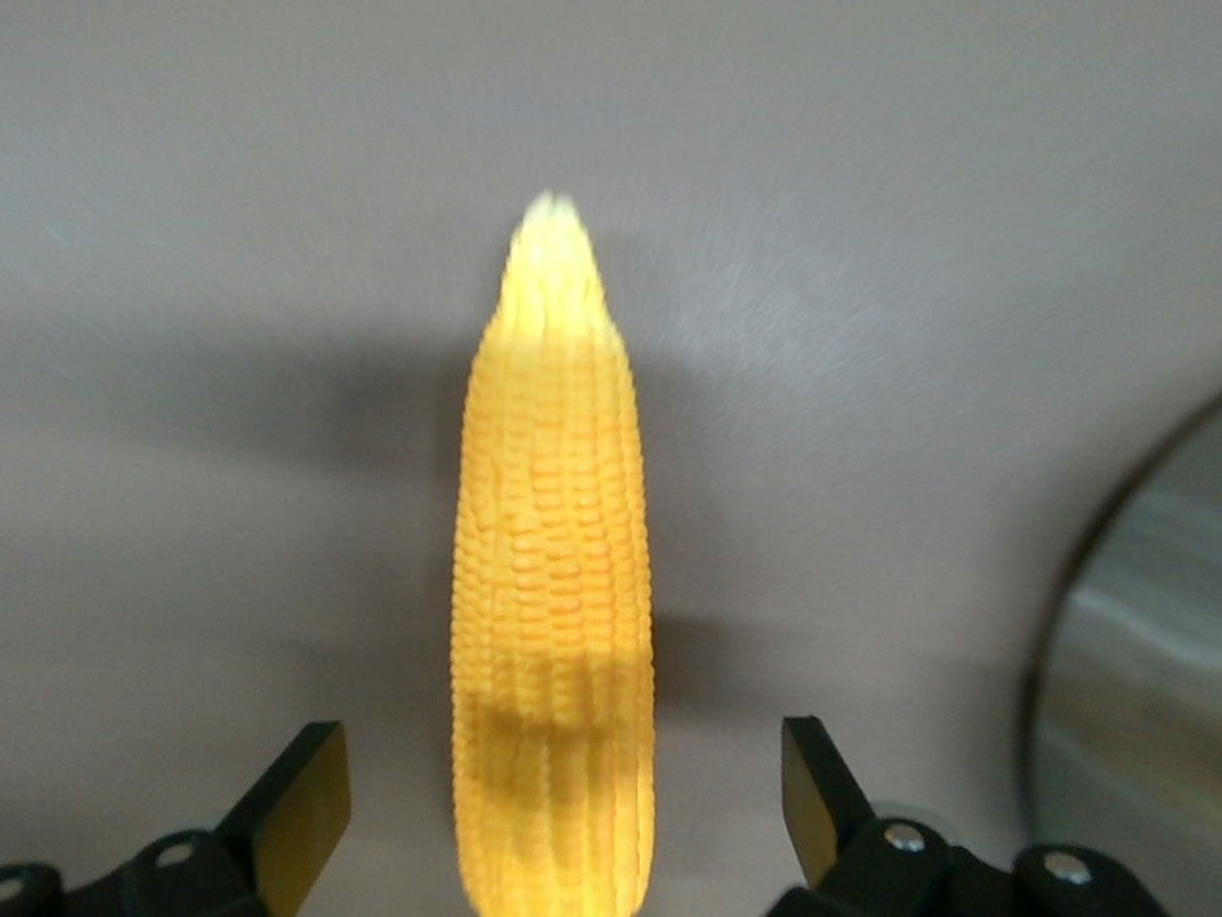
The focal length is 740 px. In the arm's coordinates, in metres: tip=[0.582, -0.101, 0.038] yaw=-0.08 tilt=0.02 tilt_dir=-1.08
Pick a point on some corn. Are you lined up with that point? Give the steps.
Corn: pixel (548, 640)
Spot straight below the gripper: (567, 730)
Offset right in the picture ~ -0.003 m
Offset up in the picture ~ 0.024 m
Picture right, in the arm's axes = (cos(yaw), sin(yaw)) = (cos(-0.08), sin(-0.08)) = (0.997, -0.080)
Picture up, in the arm's axes = (-sin(yaw), cos(yaw)) = (0.080, 0.997)
Move = offset right * picture right + offset up * picture up = -0.003 * (0.997, -0.080) + 0.024 * (0.080, 0.997) = (-0.001, 0.024) m
Goal = tip + move = (0.582, -0.101) + (-0.001, 0.024) = (0.581, -0.077) m
Length of the move = sqrt((-0.001)**2 + 0.024**2) = 0.024 m
Lined up (within 0.02 m)? 0.024 >= 0.02, so no
